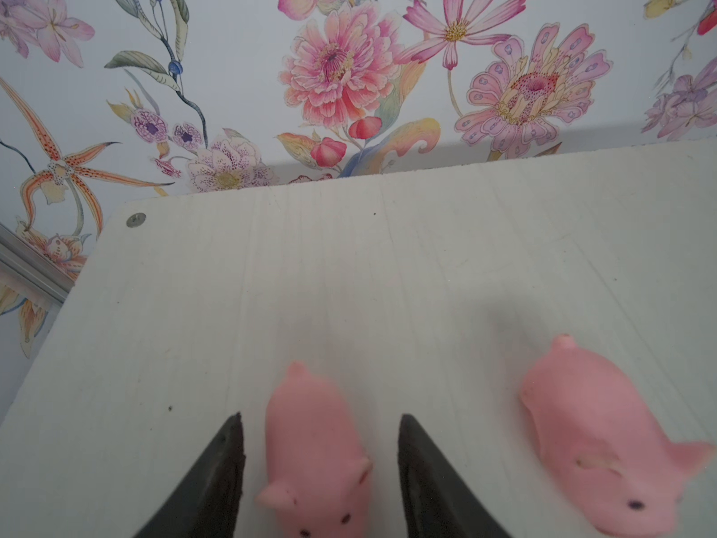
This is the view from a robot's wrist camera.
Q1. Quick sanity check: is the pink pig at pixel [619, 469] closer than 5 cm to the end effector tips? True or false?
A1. False

